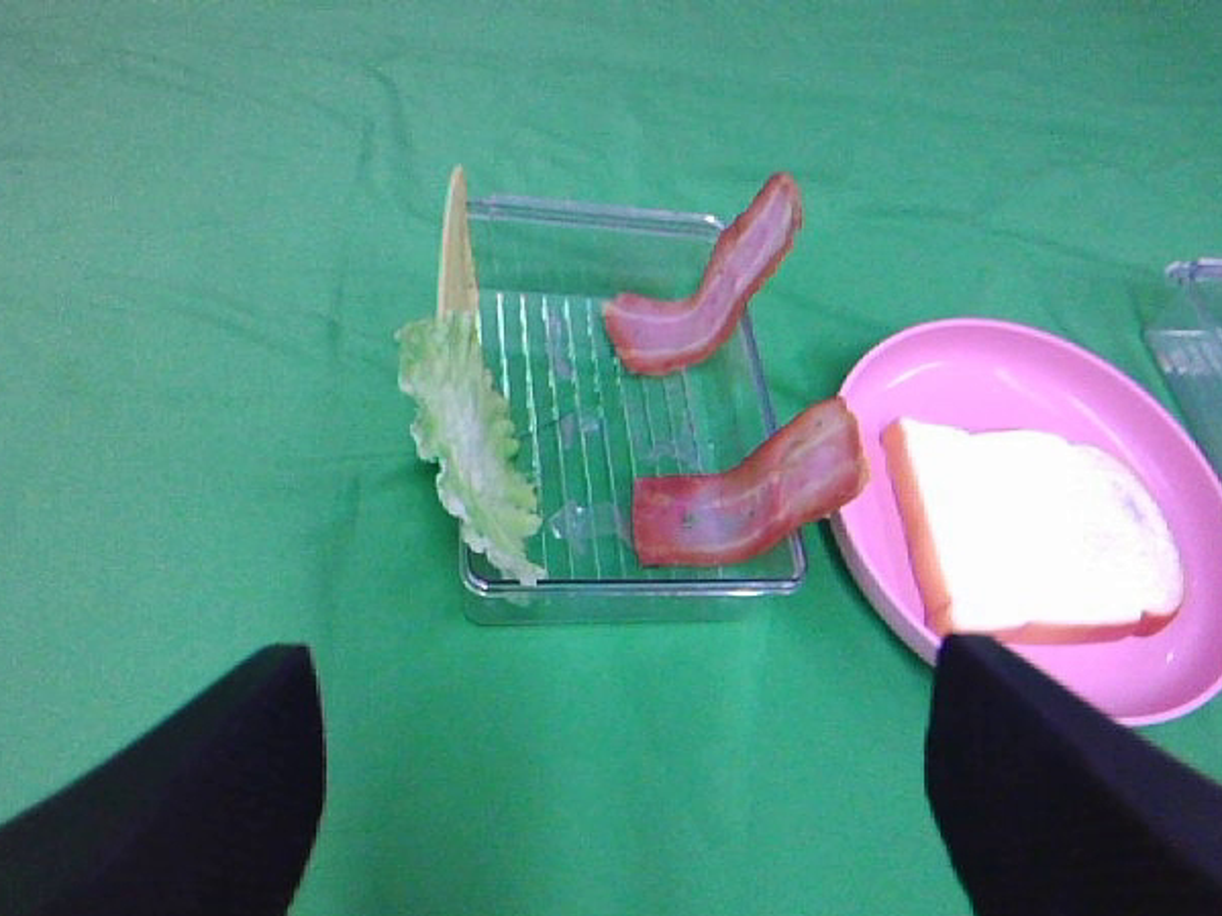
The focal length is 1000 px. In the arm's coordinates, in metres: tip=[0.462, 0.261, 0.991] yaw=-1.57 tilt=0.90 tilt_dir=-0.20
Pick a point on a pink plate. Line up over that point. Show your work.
Pink plate: pixel (978, 376)
Spot straight below the gripper: (410, 902)
Offset right in the image ≈ 0.261 m
Offset up in the image ≈ 0.257 m
Image right, in the arm's axes = (cos(yaw), sin(yaw)) = (cos(-1.57), sin(-1.57)) = (0.001, -1.000)
Image up, in the arm's axes = (-sin(yaw), cos(yaw)) = (1.000, 0.001)
Move = offset right × image right + offset up × image up = 0.261 × (0.001, -1.000) + 0.257 × (1.000, 0.001) = (0.257, -0.261) m
Target = tip + move = (0.462, 0.261) + (0.257, -0.261) = (0.719, 0.000) m
Length of the move = √(0.257² + (-0.261)²) = 0.366 m
Already lined up (within 0.02 m)? 0.366 ≥ 0.02, so no
